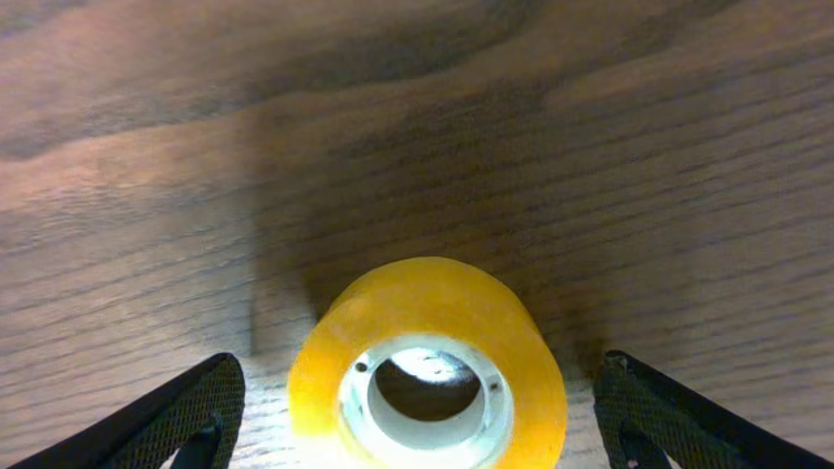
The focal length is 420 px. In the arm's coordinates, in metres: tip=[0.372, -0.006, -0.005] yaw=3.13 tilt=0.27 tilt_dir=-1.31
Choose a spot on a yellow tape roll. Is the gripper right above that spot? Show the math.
Yellow tape roll: pixel (426, 304)
Where the gripper would land: (414, 371)
Error right in the picture ≈ 0.004 m
Error up in the picture ≈ 0.024 m
Picture right, in the arm's axes = (cos(yaw), sin(yaw)) = (cos(3.13), sin(3.13)) = (-1.000, 0.012)
Picture up, in the arm's axes = (-sin(yaw), cos(yaw)) = (-0.012, -1.000)
Move = error right * picture right + error up * picture up = 0.004 * (-1.000, 0.012) + 0.024 * (-0.012, -1.000) = (-0.004, -0.024) m
Target = tip + move = (0.372, -0.006) + (-0.004, -0.024) = (0.368, -0.030) m
Length of the move = sqrt((-0.004)^2 + (-0.024)^2) = 0.024 m
Lined up (within 0.02 m)? 0.024 >= 0.02, so no
